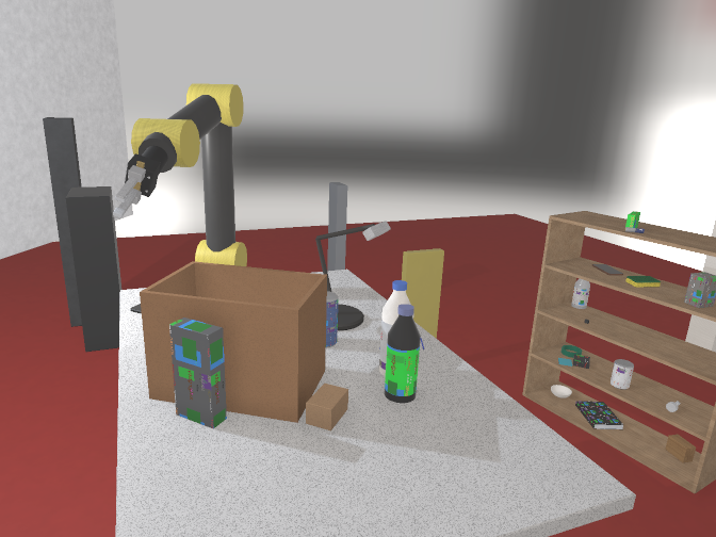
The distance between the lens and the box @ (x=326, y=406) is 93.3 cm.
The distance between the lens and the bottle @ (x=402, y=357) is 100.9 cm.
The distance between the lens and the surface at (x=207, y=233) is 148.2 cm.
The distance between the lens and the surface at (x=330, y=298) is 122.2 cm.
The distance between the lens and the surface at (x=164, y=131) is 116.9 cm.
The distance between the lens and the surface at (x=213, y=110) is 132.8 cm.
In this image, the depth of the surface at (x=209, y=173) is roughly 141.8 cm.
